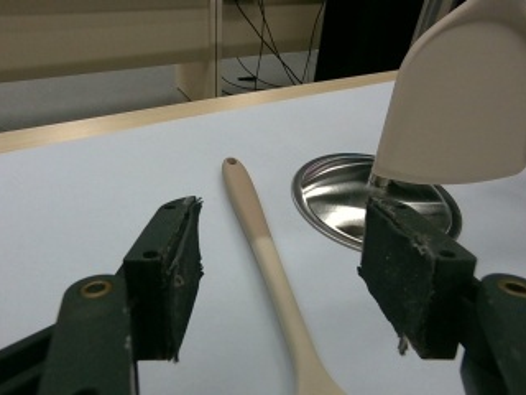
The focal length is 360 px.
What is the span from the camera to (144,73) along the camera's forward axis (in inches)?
88.34

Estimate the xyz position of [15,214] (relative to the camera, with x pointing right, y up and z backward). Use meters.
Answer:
(-0.192, -0.013, -0.270)

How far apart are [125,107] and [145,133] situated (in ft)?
5.330

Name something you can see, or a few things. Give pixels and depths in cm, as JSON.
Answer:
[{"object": "hanging spatula", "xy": [462, 99], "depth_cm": 20.1}]

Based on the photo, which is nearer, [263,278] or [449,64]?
[449,64]

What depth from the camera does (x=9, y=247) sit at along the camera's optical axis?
24.4cm

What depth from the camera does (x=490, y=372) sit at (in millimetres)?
64

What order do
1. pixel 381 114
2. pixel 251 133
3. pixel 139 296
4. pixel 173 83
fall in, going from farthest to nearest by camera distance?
pixel 173 83, pixel 381 114, pixel 251 133, pixel 139 296

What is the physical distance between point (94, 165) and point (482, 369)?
1.118 ft

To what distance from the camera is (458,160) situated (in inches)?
8.59

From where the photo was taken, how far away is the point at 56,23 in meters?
1.242

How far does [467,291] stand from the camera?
7.3cm

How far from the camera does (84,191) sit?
0.988 feet

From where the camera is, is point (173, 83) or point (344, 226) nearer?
point (344, 226)

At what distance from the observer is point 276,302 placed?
217 millimetres

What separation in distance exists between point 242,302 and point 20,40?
143.4 cm

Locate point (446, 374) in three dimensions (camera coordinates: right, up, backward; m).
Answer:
(0.101, -0.097, -0.197)

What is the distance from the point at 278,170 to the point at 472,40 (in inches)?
7.78
